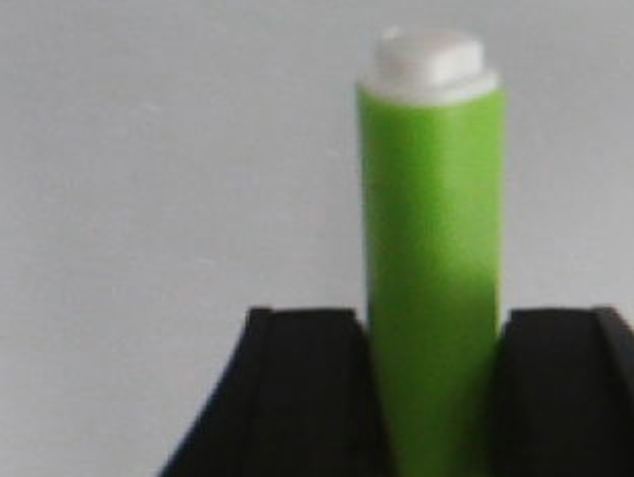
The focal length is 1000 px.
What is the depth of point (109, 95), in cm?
20.9
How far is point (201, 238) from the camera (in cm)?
20.9
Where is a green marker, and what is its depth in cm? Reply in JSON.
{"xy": [430, 97], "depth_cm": 9.3}
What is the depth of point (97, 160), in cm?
21.0
